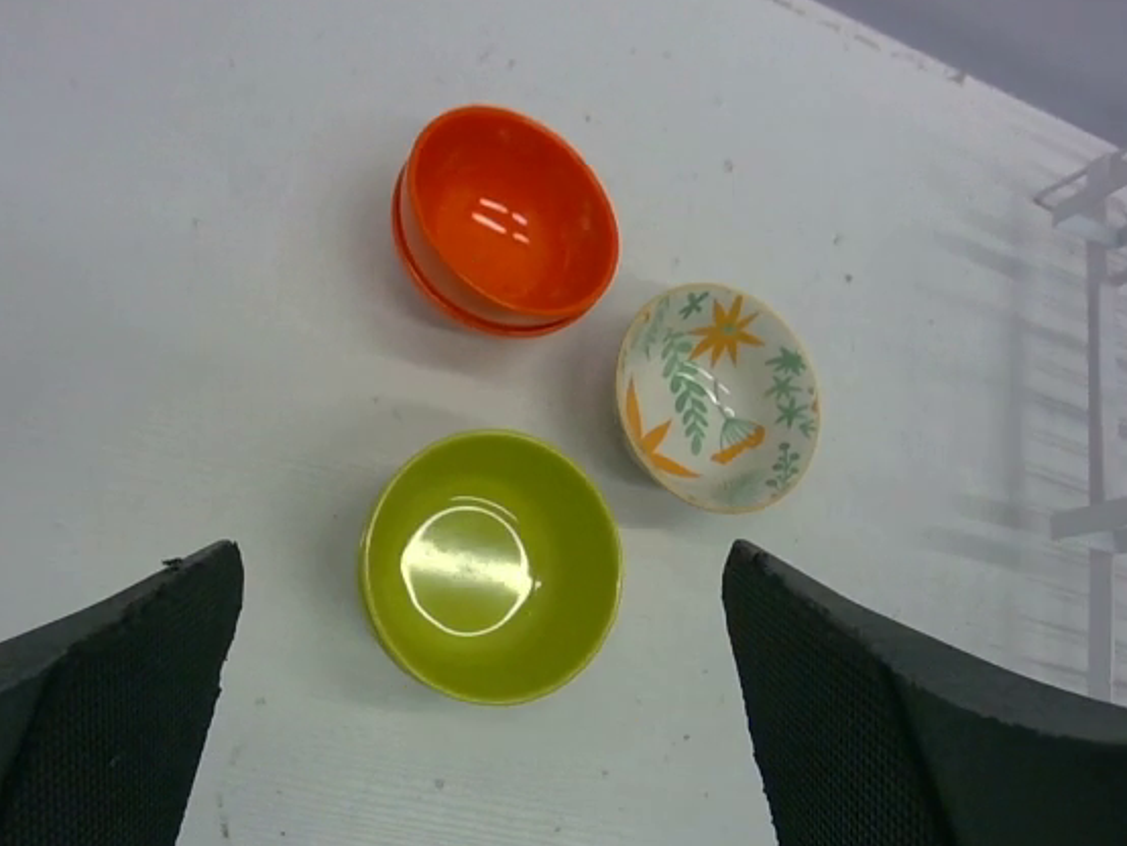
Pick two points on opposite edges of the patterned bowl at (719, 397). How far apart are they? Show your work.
Actual span ≈ 11.9 cm
Edge pixels: (718, 285), (718, 511)
Span in pixels = 511 − 285 = 226 px
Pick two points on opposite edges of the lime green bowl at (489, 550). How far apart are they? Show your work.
Actual span ≈ 11.2 cm
Edge pixels: (490, 432), (490, 702)
Span in pixels = 702 − 432 = 270 px
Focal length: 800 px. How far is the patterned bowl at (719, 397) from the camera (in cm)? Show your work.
Distance from the camera = focal length × actual span ÷ span in pixels = 800 × 11.9 ÷ 226 = 42.1 cm
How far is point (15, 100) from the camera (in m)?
0.37
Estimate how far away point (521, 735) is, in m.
0.39
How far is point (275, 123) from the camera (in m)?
0.41
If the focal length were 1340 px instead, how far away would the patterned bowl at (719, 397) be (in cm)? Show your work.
Distance from the camera = focal length × actual span ÷ span in pixels = 1340 × 11.9 ÷ 226 = 70.6 cm
